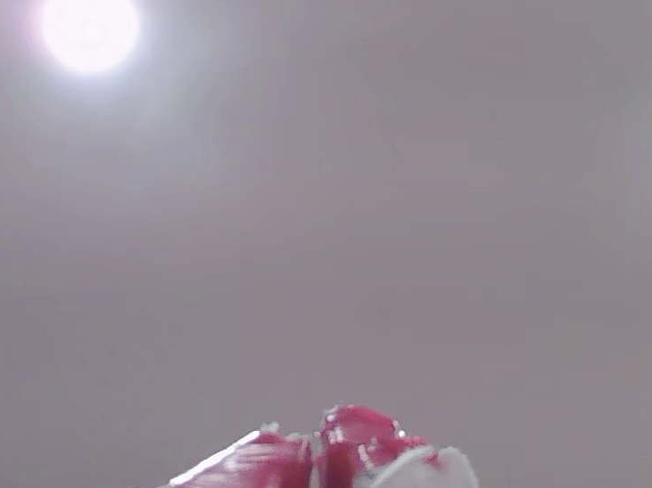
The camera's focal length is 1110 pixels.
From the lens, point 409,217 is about 1.88 m away.
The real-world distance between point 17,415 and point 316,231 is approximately 0.58 m.
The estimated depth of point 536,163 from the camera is 1.95 m.
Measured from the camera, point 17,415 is 1.68 m away.
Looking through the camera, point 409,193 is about 1.89 m away.
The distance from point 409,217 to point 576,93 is 0.42 m.
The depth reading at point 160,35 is 1.85 m.
